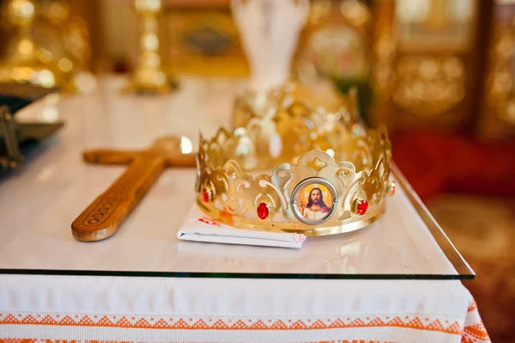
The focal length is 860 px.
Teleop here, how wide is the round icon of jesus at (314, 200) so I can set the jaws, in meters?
Around 0.045 meters, I'd say.
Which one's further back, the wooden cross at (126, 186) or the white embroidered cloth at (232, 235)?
The wooden cross.
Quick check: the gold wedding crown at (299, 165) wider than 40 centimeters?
Nope.
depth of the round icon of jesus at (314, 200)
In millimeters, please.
It's 816 millimeters away.
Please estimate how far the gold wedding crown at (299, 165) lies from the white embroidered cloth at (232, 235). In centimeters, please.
Approximately 9.3 centimeters.
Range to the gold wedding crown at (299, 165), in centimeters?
About 82.8 centimeters from the camera.
